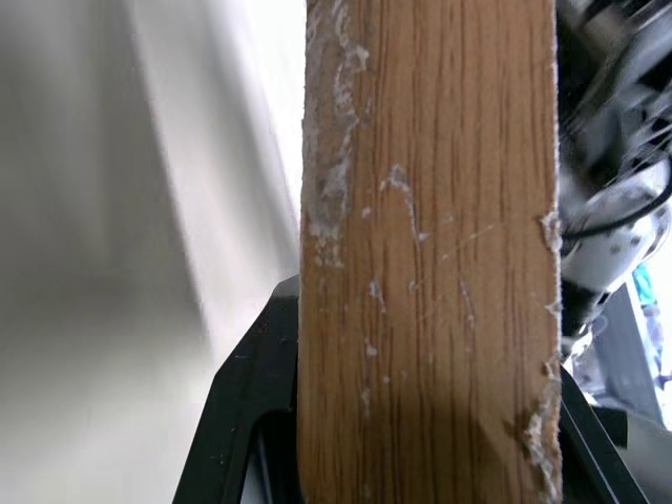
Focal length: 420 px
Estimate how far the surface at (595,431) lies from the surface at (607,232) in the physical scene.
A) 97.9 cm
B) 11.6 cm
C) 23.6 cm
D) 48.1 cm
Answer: C
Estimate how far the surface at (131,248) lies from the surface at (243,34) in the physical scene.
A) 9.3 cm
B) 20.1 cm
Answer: B
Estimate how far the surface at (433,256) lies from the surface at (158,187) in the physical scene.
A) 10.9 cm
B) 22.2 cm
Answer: A
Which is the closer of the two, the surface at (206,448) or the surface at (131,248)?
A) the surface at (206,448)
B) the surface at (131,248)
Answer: A
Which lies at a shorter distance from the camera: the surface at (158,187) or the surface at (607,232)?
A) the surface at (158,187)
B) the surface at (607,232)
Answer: A
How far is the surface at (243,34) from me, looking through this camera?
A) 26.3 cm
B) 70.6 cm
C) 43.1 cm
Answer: A
